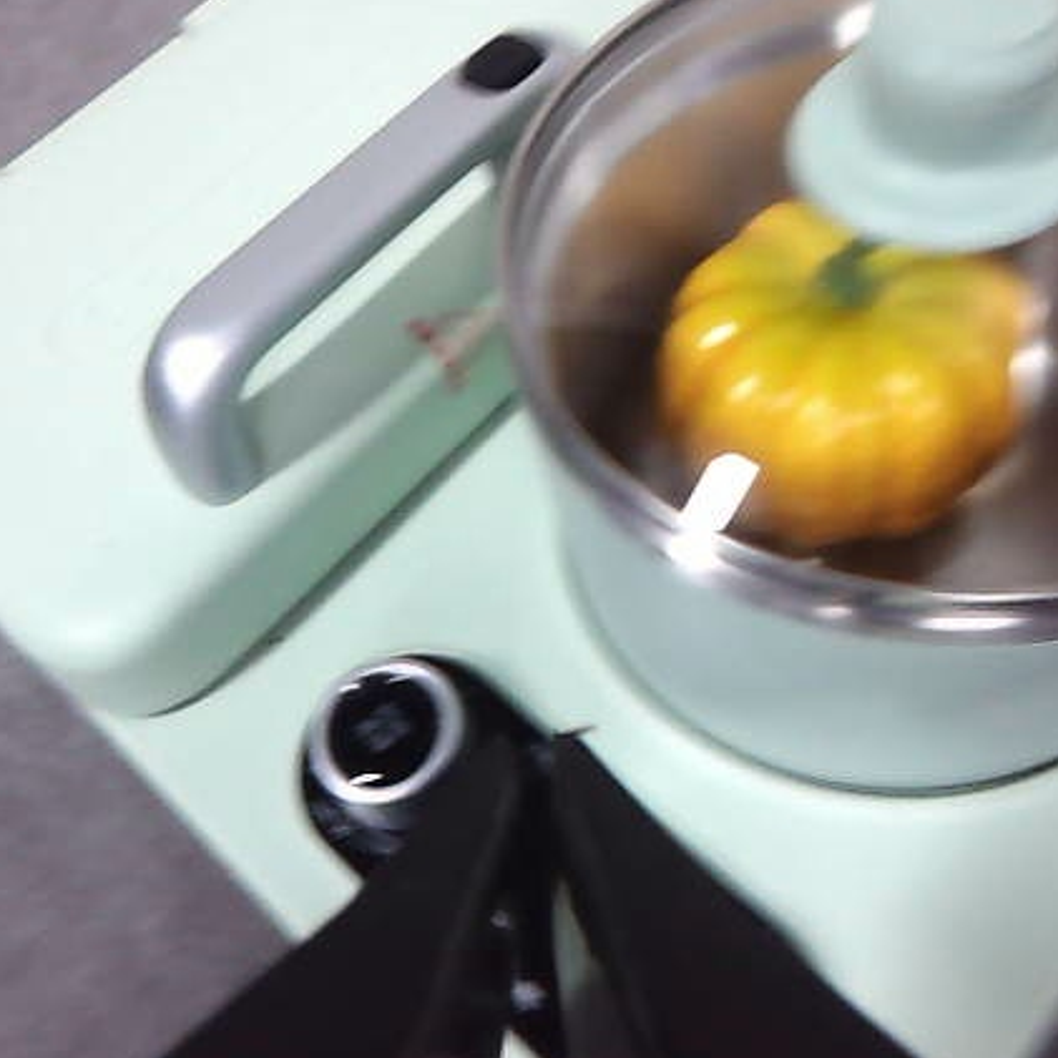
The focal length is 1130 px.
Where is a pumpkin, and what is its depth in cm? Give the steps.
Pixel: (853, 385)
Endpoints: (667, 333), (1010, 441)
Size in pixels = sqrt((1010 - 667)^2 + (441 - 333)^2) = 360 px
Actual size ≈ 7.8 cm
Distance from the camera = focal length * actual size / size in pixels = 1130 * 7.8 / 360 = 24.5 cm
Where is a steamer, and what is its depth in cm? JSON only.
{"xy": [838, 672], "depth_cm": 19.2}
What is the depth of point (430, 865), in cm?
9.2
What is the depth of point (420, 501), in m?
0.300
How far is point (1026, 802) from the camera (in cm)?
23.8
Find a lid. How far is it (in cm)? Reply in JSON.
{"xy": [958, 91], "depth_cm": 16.8}
